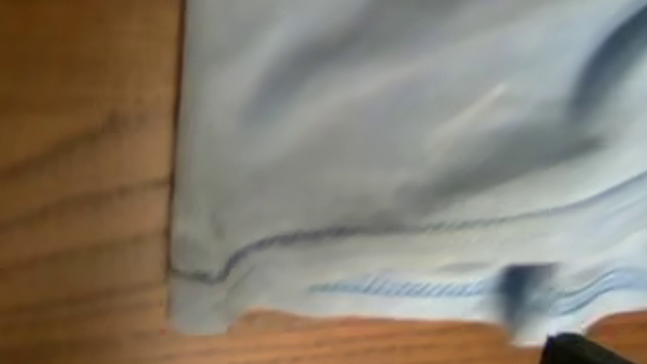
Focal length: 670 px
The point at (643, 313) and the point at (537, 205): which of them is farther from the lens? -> point at (643, 313)
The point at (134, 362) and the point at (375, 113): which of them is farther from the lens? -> point at (134, 362)
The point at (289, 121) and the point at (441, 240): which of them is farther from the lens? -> point at (441, 240)
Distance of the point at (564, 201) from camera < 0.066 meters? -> no
